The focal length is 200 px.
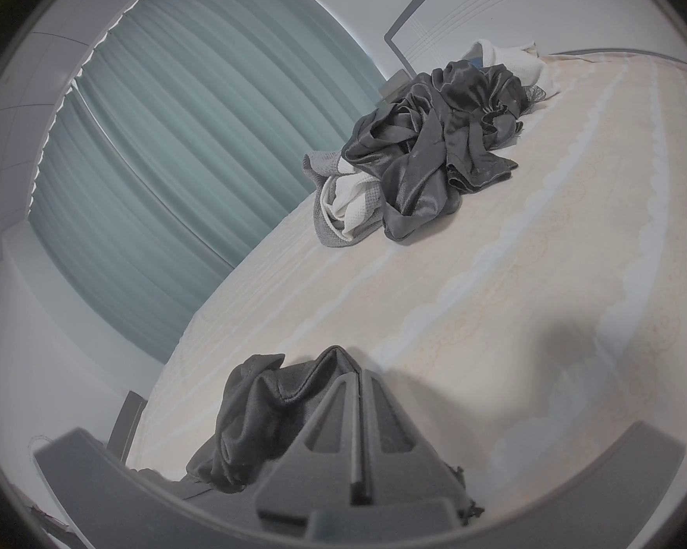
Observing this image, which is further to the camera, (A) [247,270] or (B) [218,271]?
(B) [218,271]

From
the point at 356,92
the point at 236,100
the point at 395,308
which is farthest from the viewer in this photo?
the point at 356,92

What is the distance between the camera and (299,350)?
0.538 feet

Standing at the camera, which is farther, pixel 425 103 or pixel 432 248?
pixel 425 103

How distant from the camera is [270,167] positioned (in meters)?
1.181

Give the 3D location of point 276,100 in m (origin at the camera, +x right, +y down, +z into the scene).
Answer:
(-0.431, -1.081, 0.984)

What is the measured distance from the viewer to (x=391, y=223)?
0.490 ft

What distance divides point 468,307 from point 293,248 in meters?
0.365

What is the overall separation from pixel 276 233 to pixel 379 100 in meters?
1.170

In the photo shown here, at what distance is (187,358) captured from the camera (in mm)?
476

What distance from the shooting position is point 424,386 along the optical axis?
0.082 meters

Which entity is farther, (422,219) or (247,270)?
(247,270)

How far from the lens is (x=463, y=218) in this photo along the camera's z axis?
136 mm

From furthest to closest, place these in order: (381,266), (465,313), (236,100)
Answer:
(236,100) > (381,266) > (465,313)

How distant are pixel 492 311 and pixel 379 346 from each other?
0.065 meters

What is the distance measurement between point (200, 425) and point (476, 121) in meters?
0.485

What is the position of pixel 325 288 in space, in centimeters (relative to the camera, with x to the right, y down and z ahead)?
(-1.9, 1.4, 20.7)

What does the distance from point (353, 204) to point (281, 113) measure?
1.315 metres

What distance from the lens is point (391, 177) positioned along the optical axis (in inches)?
6.27

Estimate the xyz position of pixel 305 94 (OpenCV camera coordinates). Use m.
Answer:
(-0.252, -1.137, 1.001)

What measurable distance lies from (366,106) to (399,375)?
1.557 metres

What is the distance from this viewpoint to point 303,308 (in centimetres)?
20.9

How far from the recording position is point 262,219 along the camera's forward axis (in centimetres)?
132.7
